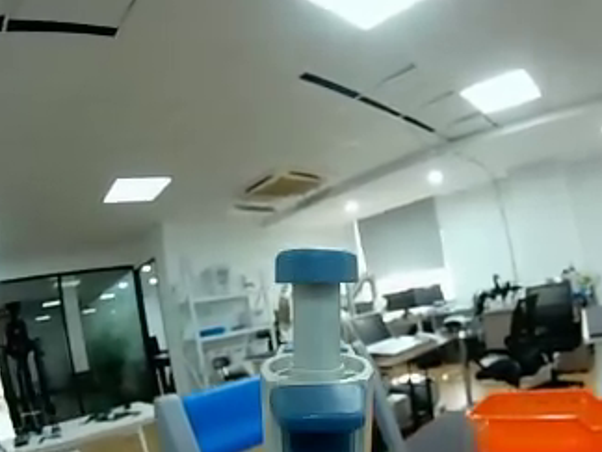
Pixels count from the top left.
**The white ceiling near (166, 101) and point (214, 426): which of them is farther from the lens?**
Farther: the white ceiling near (166, 101)

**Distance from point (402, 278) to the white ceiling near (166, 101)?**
I'd say 15.2 feet.

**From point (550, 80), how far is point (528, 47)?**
approx 2.1 feet

